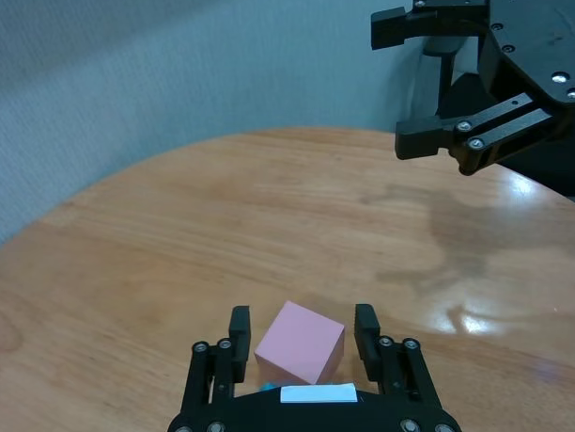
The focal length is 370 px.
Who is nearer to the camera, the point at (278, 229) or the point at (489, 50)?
The point at (489, 50)
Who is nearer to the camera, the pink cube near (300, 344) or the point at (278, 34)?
The pink cube near (300, 344)
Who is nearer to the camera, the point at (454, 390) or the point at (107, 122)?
The point at (454, 390)
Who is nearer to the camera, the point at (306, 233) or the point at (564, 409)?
The point at (564, 409)
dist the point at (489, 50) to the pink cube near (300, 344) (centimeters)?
About 16.1 centimetres
